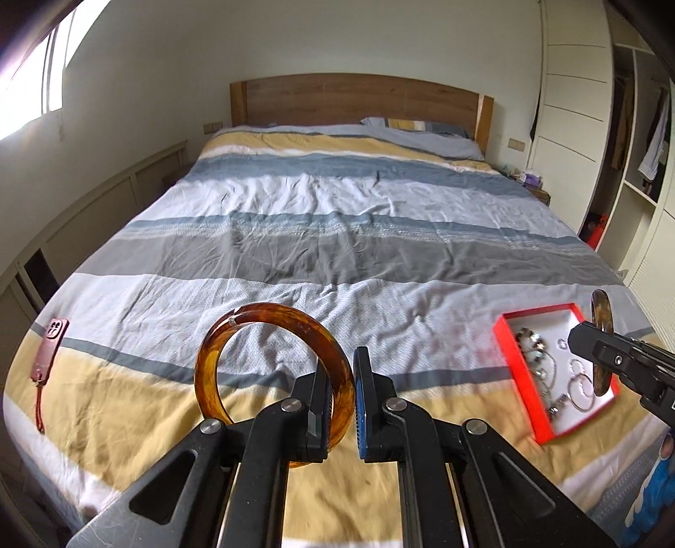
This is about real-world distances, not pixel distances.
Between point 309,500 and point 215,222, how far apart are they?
61.1 cm

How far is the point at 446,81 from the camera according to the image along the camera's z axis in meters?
1.265

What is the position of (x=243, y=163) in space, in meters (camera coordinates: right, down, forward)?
(-0.447, -0.556, 1.011)

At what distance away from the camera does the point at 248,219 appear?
0.592 m

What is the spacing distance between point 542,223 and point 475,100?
1246 mm

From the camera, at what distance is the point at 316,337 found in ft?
0.334

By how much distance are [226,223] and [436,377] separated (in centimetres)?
55.0

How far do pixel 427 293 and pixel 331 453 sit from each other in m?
0.291

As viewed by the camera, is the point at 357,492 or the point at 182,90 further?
the point at 182,90

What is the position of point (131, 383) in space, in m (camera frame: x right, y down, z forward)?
(-0.288, 0.131, 0.248)

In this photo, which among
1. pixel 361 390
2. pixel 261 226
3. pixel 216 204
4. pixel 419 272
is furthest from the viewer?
pixel 216 204

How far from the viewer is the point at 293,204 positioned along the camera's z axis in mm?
666

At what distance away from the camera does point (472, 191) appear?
0.866m

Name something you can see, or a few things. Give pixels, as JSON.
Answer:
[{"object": "amber bangle", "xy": [220, 358]}]

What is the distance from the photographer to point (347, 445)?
23.3 centimetres

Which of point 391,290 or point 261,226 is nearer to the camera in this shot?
point 391,290

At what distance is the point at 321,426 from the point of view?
0.073m

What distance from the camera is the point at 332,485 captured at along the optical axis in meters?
0.191
